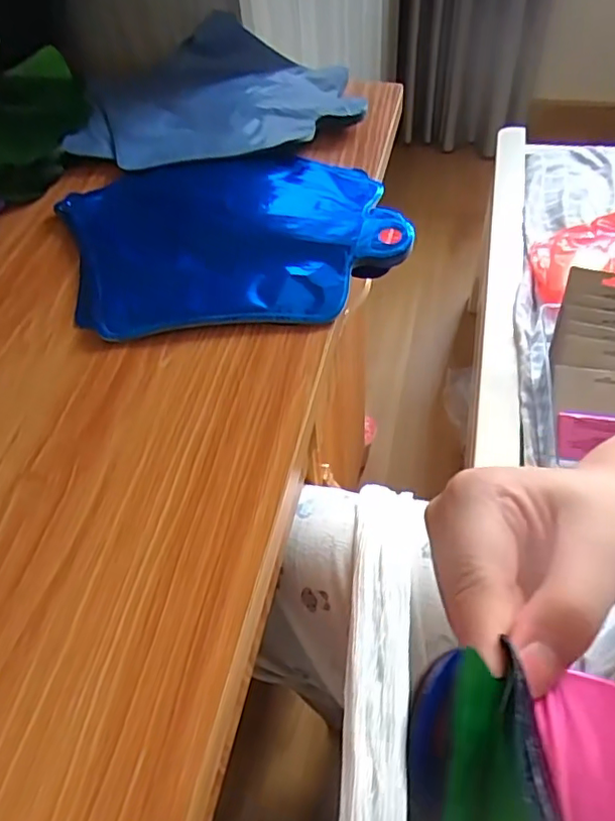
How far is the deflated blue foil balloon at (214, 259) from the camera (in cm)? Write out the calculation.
Endpoints: (79, 261), (415, 231)
Real size ~ 25.2 cm
Size in the image = sqrt((415 - 79)**2 + (261 - 231)**2) = 337 px
Focal length ~ 580 px
Depth = focal length * real size / size in the image = 580 * 25.2 / 337 = 43.4 cm
